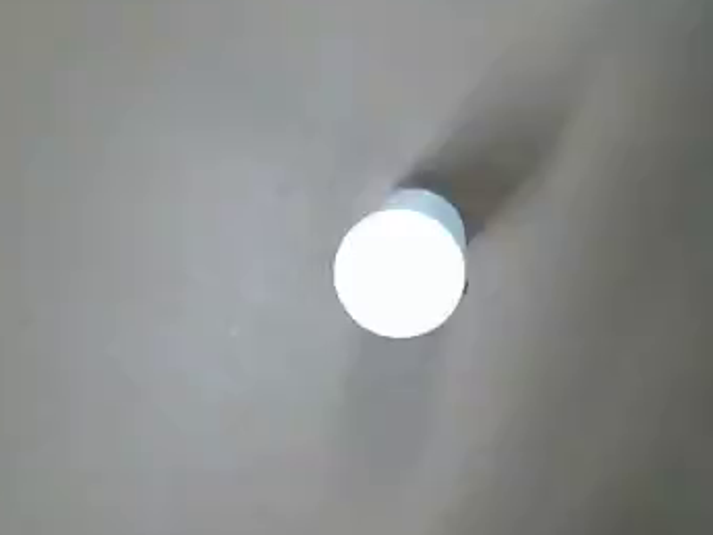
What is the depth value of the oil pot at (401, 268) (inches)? Approximately 15 inches.
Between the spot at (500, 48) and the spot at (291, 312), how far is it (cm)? My estimate is 22 centimeters.
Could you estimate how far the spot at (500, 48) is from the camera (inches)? It's about 20 inches away.
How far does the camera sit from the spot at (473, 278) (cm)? 54 centimeters or so.
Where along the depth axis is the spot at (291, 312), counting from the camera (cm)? 56 centimeters.
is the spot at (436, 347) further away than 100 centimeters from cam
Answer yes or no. No.
